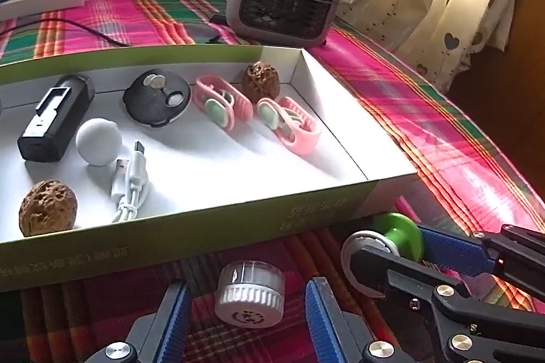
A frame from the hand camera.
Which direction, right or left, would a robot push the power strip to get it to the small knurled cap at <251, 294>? right
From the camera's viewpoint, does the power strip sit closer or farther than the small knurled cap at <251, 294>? farther
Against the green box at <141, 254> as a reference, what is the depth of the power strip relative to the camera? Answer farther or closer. farther
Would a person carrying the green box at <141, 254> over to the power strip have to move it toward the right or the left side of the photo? left
